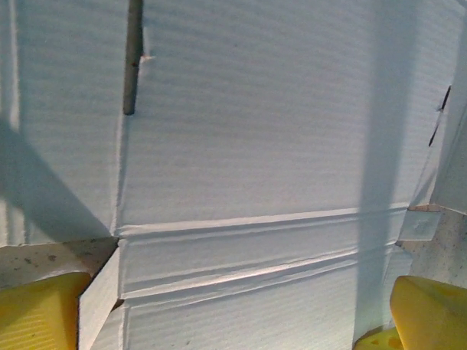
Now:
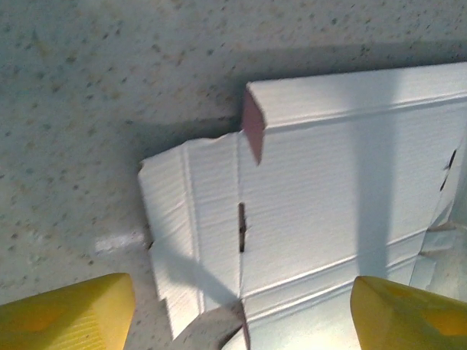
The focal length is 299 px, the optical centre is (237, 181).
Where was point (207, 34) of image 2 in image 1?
out of view
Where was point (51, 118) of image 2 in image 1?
out of view
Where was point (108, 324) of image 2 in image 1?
on the gripper
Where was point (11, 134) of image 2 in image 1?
out of view
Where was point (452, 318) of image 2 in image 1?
on the gripper
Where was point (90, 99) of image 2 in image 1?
out of view
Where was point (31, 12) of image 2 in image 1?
out of view
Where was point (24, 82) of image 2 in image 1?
out of view
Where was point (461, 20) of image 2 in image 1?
out of view
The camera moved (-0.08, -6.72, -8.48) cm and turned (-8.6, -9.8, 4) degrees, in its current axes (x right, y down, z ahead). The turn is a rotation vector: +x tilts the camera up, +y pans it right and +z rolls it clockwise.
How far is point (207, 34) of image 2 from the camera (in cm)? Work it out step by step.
In image 1: out of view, so can't triangulate
Depth by eye: about 14.1 cm
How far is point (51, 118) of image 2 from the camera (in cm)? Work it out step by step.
In image 1: out of view, so can't triangulate
Depth by eye: about 12.9 cm
